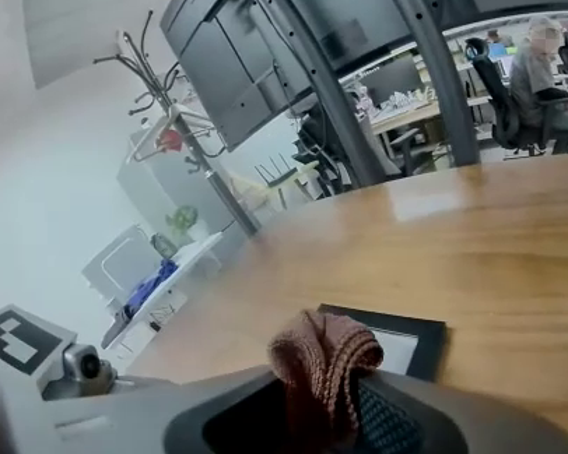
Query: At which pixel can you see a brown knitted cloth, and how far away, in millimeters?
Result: (323,356), 79 mm
